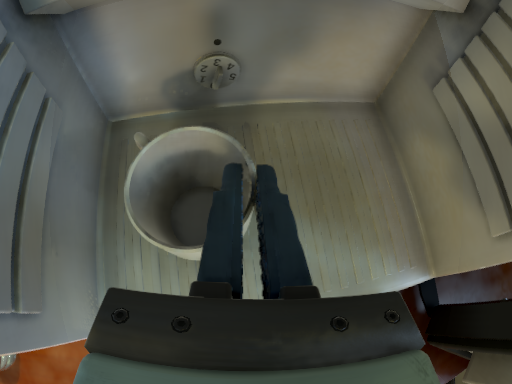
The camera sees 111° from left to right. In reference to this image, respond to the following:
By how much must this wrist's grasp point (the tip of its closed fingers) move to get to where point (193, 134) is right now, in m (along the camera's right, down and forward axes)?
(-0.036, -0.027, -0.002)

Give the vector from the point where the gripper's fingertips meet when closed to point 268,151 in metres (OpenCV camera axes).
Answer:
(0.017, -0.029, 0.087)

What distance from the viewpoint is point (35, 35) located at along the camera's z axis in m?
0.11

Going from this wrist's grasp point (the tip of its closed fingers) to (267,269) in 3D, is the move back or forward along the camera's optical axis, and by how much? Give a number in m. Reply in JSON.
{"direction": "back", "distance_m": 0.081}

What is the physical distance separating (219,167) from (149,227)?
7.2 cm

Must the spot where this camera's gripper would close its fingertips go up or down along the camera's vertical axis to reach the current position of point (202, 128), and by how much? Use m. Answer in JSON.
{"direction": "up", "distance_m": 0.030}

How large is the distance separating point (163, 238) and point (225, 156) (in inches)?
2.96

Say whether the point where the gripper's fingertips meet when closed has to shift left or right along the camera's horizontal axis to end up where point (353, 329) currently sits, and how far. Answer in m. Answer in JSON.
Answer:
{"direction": "right", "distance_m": 0.028}

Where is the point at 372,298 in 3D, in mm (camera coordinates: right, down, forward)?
(31, 29, 62)

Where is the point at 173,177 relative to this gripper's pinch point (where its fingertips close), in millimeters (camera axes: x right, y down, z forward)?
(-61, -1, 36)

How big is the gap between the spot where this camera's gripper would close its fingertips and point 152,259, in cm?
11.5

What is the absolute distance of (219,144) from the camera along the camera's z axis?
0.561ft

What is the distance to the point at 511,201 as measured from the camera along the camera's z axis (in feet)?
0.40

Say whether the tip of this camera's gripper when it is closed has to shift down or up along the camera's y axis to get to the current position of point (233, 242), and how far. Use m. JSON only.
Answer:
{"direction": "down", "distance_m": 0.029}

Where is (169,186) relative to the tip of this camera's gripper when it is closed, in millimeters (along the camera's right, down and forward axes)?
(-66, 6, 39)

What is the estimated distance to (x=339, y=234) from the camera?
9.08 inches

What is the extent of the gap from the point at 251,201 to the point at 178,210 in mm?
98

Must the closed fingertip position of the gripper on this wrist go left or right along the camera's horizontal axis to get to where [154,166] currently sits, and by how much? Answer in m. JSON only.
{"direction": "left", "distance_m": 0.065}

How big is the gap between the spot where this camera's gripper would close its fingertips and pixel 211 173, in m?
0.06

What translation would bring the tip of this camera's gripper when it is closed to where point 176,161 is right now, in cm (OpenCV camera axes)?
(-5.4, -1.2, 2.2)
